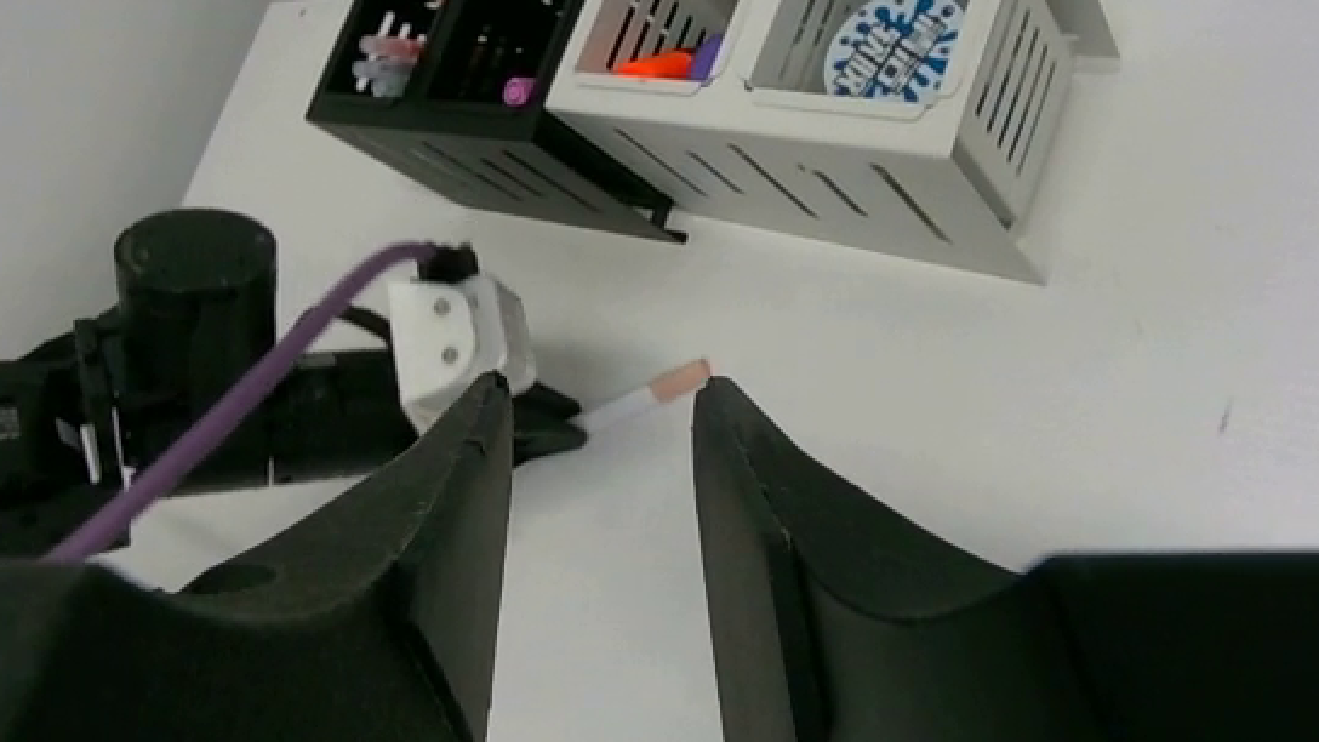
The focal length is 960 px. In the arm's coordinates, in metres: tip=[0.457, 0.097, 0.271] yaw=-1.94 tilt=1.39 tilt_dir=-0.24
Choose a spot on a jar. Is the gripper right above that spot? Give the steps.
Jar: at (891, 47)
Going straight down, the gripper lands at: (1051, 604)
Offset right in the image ≈ 0.006 m (as if seen from straight overhead; perspective puts the point's pixel left of the landing spot)
Offset up in the image ≈ 0.191 m
Image right, in the arm's axes = (cos(yaw), sin(yaw)) = (cos(-1.94), sin(-1.94)) = (-0.361, -0.933)
Image up, in the arm's axes = (-sin(yaw), cos(yaw)) = (0.933, -0.361)
Move = offset right × image right + offset up × image up = 0.006 × (-0.361, -0.933) + 0.191 × (0.933, -0.361) = (0.176, -0.075) m
New position = tip + move = (0.457, 0.097) + (0.176, -0.075) = (0.633, 0.022) m
Distance to move = √(0.176² + (-0.075)²) = 0.191 m
Lined up (within 0.02 m)? 0.191 ≥ 0.02, so no
